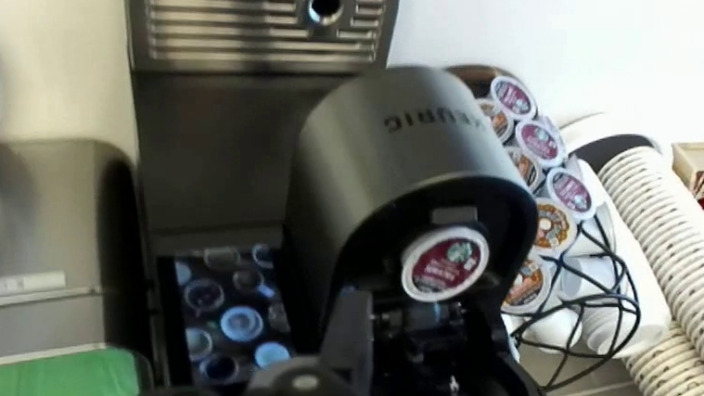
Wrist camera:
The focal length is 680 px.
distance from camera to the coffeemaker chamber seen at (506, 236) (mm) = 383
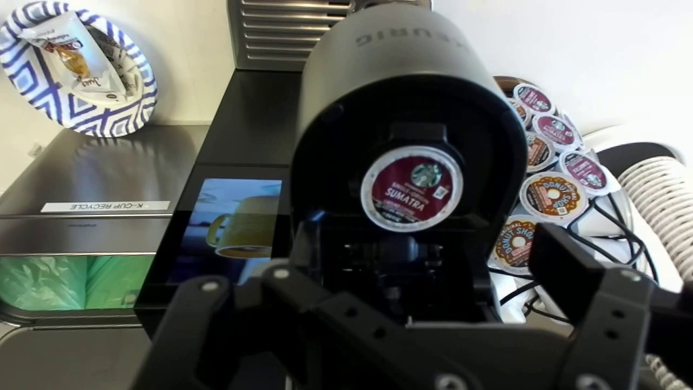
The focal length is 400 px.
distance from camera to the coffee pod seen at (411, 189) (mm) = 197
